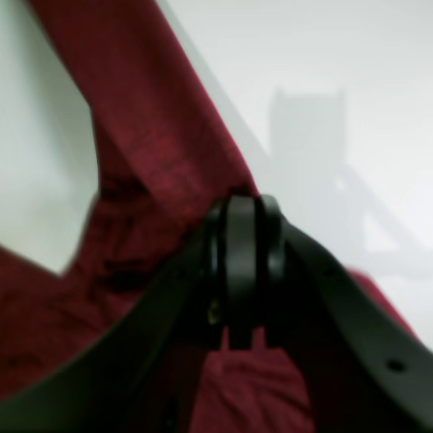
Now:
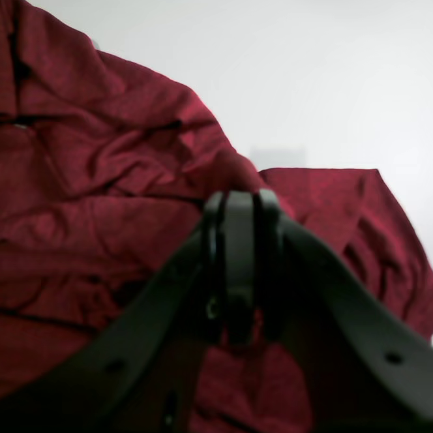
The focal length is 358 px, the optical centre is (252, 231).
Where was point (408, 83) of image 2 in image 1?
out of view
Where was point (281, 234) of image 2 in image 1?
on the gripper
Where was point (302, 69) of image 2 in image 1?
[396, 246]
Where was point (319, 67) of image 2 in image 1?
[416, 245]
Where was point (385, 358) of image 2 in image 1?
on the gripper
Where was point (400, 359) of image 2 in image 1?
on the gripper
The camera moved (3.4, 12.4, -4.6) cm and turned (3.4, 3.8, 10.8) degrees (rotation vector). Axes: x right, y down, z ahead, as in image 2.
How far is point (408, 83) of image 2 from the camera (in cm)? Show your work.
In image 1: out of view, so can't triangulate
Depth ≈ 27.5 cm
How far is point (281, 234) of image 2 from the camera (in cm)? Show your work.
In image 1: it moves with the camera, so can't triangulate
Depth ≈ 9.7 cm
